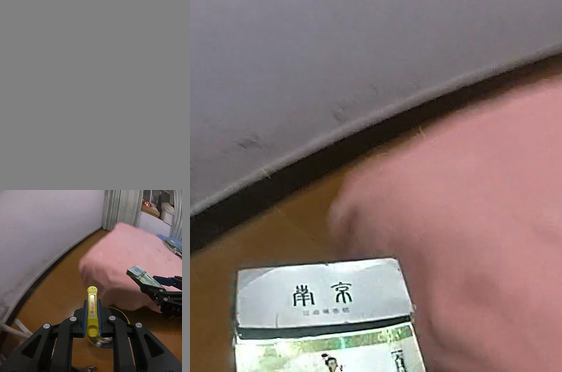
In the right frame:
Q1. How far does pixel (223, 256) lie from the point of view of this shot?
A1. about 37.9 inches

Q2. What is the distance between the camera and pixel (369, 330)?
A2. about 4.9 inches

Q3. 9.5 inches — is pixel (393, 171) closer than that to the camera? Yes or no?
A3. no

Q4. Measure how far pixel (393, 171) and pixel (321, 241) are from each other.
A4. about 22.0 inches

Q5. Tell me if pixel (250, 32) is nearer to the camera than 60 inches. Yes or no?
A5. yes

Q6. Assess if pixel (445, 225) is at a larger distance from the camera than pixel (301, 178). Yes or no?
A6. no

